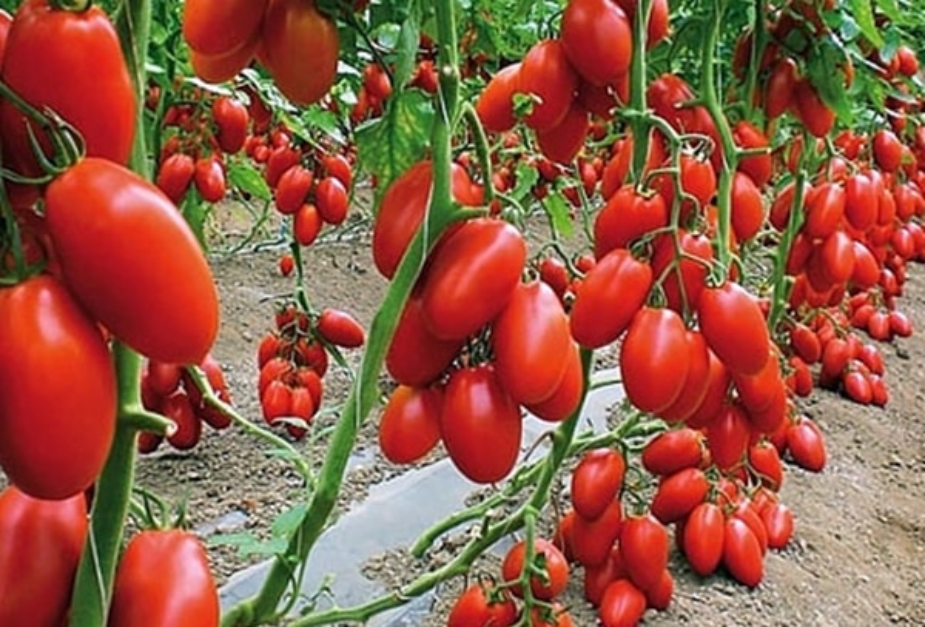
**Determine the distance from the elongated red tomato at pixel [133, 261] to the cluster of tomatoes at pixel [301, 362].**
Around 138.6 cm.

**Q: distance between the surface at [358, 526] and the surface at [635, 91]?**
Around 83.1 cm.

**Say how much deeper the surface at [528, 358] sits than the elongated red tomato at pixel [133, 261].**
Around 23.0 cm.

